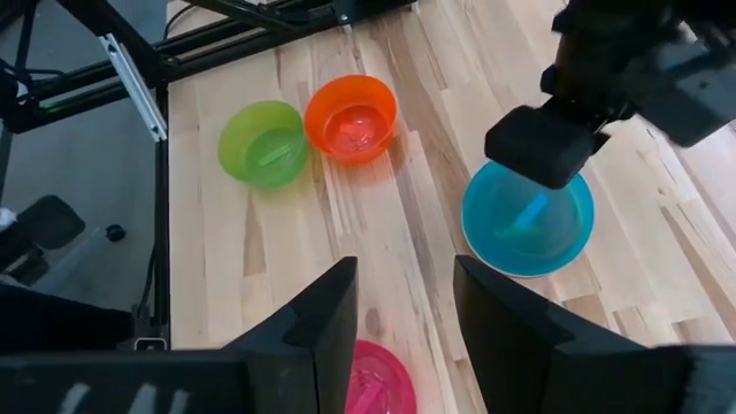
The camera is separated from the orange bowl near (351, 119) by 51 cm.
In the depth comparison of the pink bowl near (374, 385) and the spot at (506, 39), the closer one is the pink bowl near (374, 385).
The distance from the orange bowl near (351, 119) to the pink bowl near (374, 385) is 33 cm.
